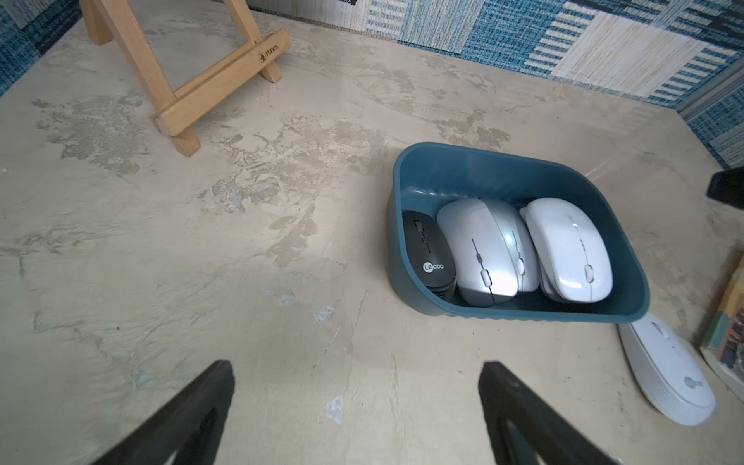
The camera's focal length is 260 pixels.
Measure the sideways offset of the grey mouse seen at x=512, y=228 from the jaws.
16.2 centimetres to the right, approximately.
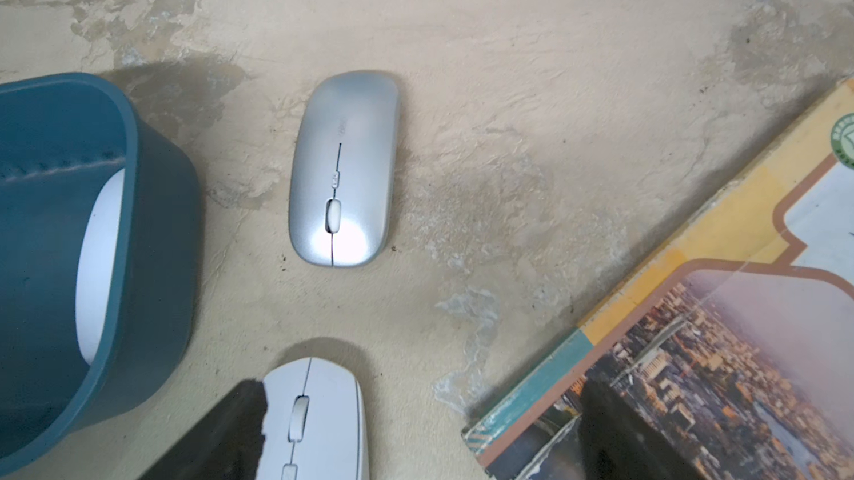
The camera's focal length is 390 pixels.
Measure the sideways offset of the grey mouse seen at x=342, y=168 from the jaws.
4.4 centimetres to the left, approximately.
